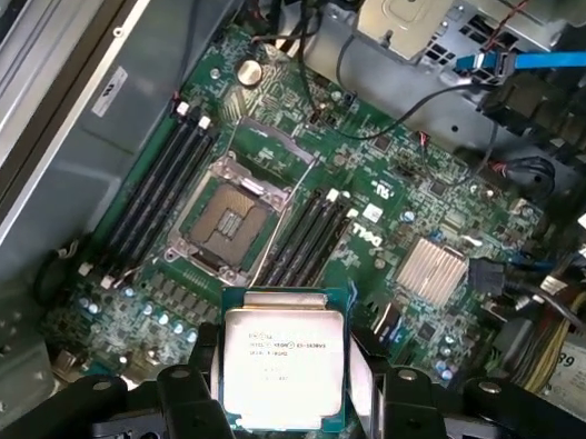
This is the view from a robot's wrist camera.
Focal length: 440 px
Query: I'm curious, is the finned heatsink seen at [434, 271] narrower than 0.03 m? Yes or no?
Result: No
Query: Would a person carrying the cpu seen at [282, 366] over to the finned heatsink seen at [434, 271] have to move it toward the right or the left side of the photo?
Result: Right
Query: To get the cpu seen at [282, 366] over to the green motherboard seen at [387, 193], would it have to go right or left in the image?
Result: Right
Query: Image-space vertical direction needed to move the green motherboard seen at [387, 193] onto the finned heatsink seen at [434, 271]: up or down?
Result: Down
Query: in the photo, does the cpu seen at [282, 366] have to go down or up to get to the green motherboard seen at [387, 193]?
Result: Up
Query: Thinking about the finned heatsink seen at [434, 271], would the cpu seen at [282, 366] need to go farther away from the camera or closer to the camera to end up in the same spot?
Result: Farther
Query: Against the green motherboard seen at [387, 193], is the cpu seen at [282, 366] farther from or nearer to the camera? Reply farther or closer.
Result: Closer
